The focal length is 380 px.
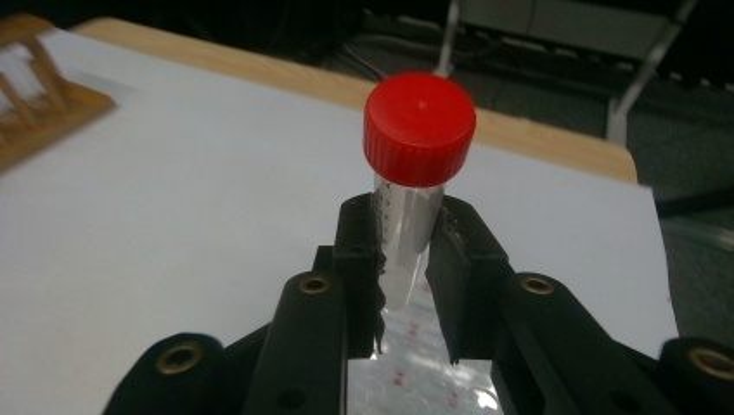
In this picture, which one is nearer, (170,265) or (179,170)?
(170,265)

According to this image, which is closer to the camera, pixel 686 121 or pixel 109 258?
pixel 109 258

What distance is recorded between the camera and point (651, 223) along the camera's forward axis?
321 mm

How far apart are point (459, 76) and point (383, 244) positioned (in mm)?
1807

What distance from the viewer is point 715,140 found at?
4.807ft

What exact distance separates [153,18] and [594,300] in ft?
5.417

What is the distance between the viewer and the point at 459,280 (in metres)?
0.076

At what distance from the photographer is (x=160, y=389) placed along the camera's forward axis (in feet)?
0.164

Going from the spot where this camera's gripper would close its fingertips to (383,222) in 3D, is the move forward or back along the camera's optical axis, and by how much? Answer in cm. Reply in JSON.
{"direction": "back", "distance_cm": 3.3}

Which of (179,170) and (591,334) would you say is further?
(179,170)

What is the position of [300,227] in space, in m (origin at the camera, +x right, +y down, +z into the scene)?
(-0.054, 0.017, 0.306)

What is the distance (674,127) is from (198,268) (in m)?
1.899

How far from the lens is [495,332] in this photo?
77 millimetres

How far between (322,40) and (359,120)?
1.416m

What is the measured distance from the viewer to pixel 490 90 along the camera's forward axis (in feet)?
5.429

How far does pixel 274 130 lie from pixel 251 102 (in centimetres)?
6.1

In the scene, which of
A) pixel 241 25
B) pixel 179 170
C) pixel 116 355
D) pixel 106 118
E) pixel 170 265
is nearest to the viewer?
pixel 116 355

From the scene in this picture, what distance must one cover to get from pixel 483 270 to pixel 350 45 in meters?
2.010

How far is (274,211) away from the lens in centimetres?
31.6

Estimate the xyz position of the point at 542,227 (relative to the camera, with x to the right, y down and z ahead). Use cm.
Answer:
(14.8, 1.7, 31.5)

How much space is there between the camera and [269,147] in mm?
372

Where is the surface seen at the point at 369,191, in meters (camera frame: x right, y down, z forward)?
(0.003, -0.014, 0.338)

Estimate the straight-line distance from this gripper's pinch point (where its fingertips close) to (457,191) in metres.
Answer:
0.242

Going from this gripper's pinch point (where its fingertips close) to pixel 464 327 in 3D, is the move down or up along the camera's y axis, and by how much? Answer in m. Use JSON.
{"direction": "down", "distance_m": 0.018}

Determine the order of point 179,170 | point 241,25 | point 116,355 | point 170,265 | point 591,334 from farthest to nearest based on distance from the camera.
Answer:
1. point 241,25
2. point 179,170
3. point 170,265
4. point 116,355
5. point 591,334

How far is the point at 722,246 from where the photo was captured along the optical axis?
1.128 meters

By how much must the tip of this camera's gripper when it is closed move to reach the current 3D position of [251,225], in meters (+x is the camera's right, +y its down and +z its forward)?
(-0.102, 0.009, 0.193)
